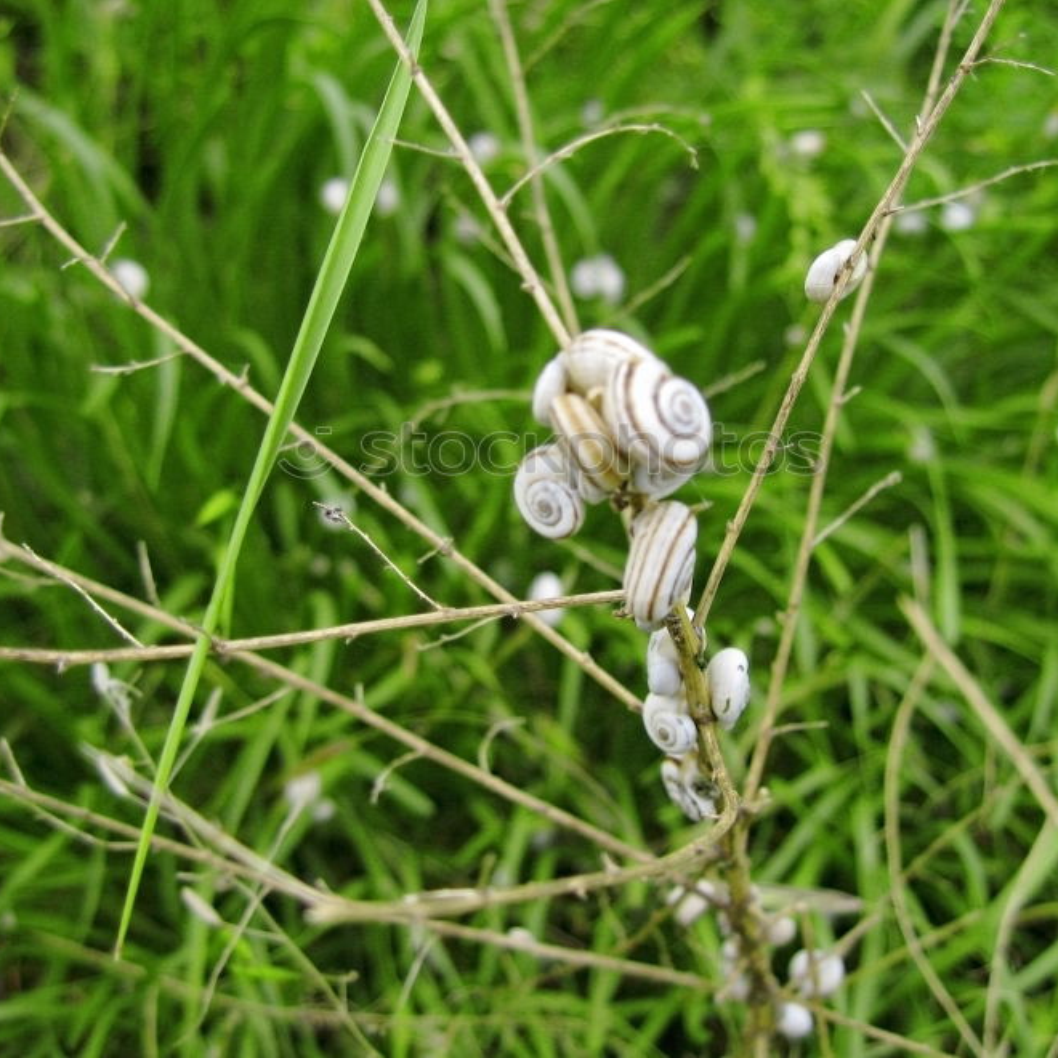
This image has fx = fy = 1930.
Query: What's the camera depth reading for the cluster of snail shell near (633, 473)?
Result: It's 19.0 cm away.
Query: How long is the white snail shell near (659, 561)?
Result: I'd say 1.3 cm.
